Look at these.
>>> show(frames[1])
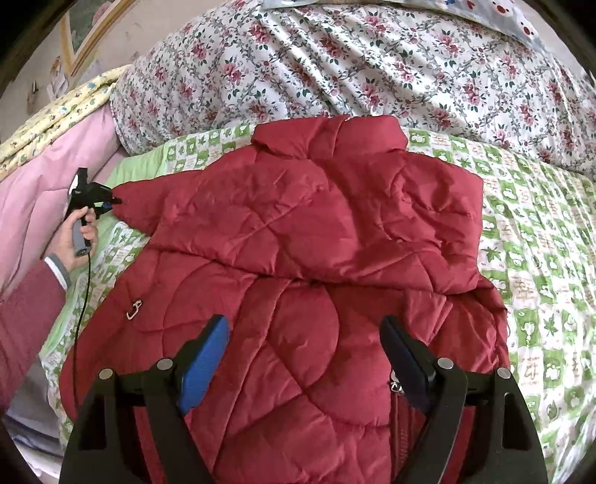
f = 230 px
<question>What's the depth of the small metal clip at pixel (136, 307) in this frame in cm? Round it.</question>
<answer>23 cm</answer>
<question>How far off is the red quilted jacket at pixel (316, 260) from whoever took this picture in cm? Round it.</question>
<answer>21 cm</answer>
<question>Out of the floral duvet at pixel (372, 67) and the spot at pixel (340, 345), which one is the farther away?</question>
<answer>The floral duvet at pixel (372, 67)</answer>
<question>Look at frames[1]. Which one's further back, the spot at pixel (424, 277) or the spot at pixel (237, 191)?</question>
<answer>The spot at pixel (237, 191)</answer>
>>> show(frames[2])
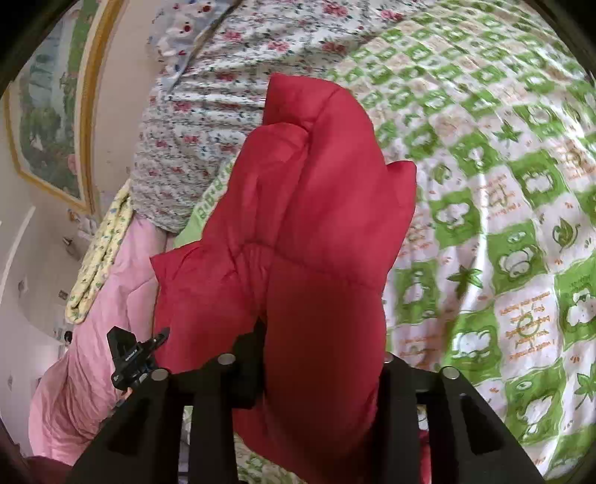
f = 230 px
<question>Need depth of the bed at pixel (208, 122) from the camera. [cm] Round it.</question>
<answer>47 cm</answer>
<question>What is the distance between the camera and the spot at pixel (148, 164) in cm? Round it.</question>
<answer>58 cm</answer>
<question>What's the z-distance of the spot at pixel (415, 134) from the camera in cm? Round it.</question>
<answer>19 cm</answer>
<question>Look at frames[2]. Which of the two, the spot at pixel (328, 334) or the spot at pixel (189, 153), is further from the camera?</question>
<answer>The spot at pixel (189, 153)</answer>
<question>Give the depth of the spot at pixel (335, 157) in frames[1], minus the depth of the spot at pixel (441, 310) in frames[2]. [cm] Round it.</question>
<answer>14 cm</answer>
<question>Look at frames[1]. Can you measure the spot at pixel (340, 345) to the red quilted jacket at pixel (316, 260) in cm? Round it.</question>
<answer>8 cm</answer>
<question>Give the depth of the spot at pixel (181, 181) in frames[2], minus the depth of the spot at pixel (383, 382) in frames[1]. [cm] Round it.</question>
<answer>51 cm</answer>
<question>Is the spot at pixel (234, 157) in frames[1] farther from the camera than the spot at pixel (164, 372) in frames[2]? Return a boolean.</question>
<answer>True</answer>
